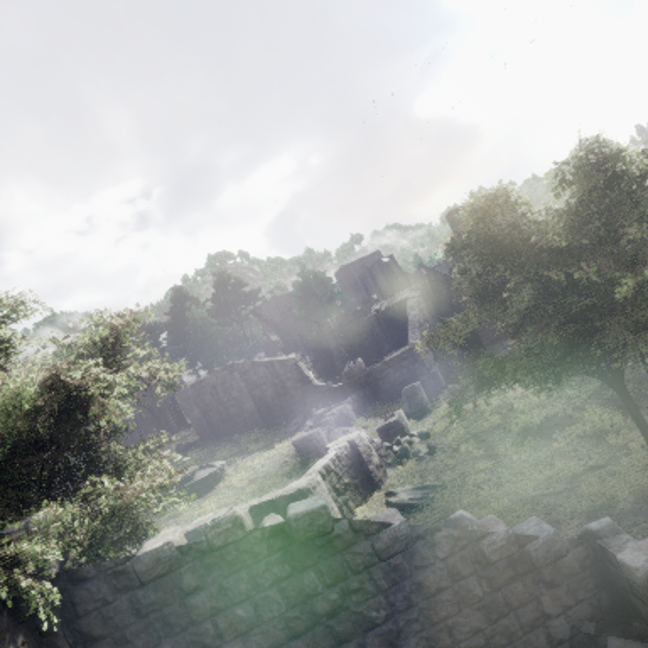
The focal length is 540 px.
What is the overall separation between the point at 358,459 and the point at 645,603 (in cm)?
1473

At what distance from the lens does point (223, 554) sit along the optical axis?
887 centimetres

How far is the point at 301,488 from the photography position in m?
18.4

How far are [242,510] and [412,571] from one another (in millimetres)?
3099

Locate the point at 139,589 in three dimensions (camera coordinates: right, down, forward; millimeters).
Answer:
(-2915, 4287, 8775)

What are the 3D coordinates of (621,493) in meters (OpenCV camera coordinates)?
(8.37, 4.80, 14.19)

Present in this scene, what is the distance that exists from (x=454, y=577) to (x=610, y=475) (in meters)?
9.96

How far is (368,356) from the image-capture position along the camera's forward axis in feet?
160

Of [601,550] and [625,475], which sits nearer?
[601,550]

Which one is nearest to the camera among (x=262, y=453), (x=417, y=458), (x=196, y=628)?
(x=196, y=628)

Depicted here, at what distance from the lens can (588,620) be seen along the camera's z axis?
29.9 feet

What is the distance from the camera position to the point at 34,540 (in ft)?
27.1

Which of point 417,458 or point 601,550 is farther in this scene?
point 417,458

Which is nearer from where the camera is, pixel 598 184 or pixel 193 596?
pixel 193 596

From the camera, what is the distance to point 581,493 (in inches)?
605

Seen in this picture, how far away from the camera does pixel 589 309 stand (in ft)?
44.8

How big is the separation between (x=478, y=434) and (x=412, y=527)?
51.3 ft

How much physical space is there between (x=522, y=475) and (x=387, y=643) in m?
11.7

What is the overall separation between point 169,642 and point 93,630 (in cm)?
118

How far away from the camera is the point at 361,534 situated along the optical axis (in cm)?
900

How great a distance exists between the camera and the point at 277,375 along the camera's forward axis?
4174cm

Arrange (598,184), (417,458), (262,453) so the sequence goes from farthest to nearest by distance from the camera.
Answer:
(262,453)
(417,458)
(598,184)

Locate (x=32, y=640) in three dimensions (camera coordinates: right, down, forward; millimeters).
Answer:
(-4252, 4705, 8218)
